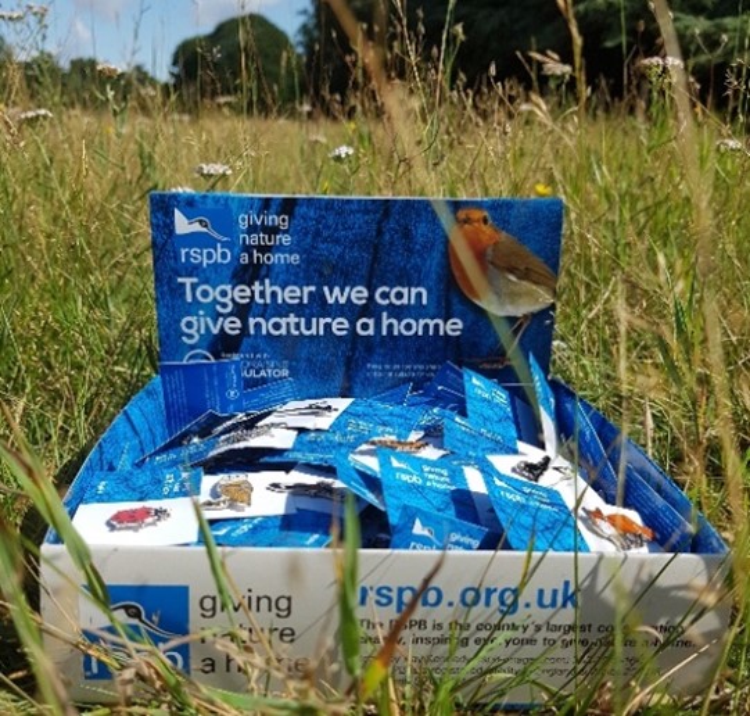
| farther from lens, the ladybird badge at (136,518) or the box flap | The box flap |
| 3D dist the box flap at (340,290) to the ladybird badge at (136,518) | 0.175 m |
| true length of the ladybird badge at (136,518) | 0.023 m |
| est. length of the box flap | 0.183 m |
